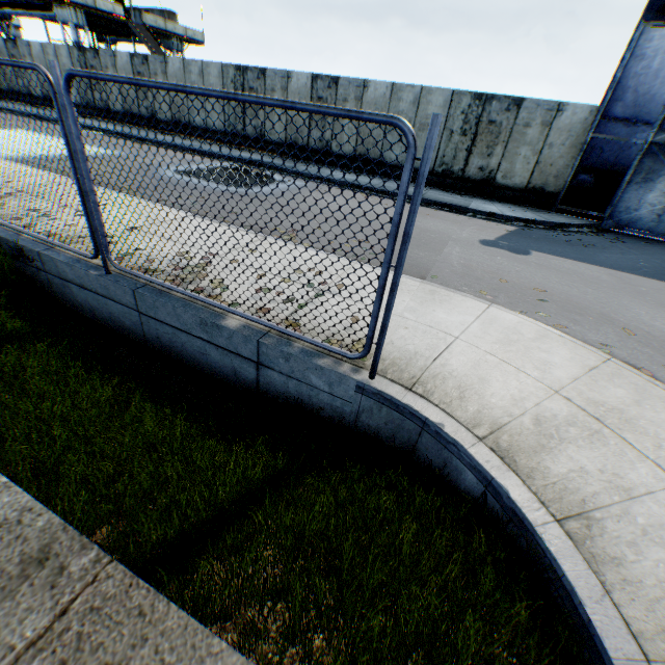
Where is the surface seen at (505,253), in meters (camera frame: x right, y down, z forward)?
(4.28, -1.97, 8.23)

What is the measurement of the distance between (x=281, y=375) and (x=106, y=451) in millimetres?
1721

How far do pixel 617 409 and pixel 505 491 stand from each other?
1.93 meters

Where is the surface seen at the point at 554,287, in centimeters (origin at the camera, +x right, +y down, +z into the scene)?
(444, -91, 666)

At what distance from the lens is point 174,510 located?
2.57m

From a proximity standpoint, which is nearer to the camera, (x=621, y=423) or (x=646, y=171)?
(x=621, y=423)

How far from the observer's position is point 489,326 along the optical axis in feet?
14.9

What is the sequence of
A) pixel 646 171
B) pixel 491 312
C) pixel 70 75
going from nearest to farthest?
1. pixel 70 75
2. pixel 491 312
3. pixel 646 171

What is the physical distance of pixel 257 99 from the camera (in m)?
2.53

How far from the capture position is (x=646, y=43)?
10.1 metres

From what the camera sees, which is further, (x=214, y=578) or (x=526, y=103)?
(x=526, y=103)

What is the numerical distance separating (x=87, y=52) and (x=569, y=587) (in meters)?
28.5

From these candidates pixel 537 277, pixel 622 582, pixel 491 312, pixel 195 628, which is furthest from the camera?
pixel 537 277

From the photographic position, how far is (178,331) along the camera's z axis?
13.7ft

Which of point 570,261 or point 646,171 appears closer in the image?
point 570,261

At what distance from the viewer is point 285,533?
242 cm

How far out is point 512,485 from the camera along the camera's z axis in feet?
8.18

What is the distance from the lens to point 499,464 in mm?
2637

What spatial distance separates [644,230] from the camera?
12109 millimetres

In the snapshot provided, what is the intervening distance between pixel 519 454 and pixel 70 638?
303 centimetres

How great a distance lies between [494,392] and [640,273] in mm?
7917

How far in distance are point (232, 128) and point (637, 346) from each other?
18.9m

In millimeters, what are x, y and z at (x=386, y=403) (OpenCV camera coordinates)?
(519, 690, 3223)
